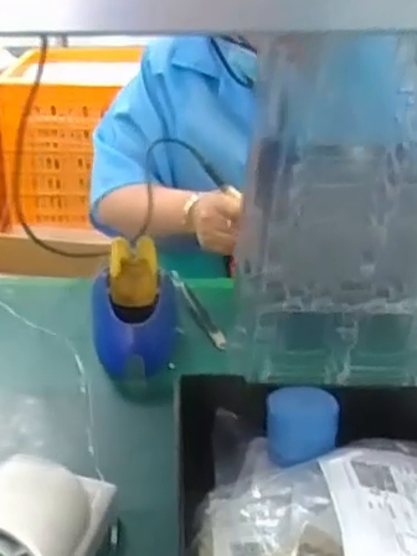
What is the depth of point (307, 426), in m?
0.400
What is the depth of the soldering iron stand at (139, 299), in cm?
62.6
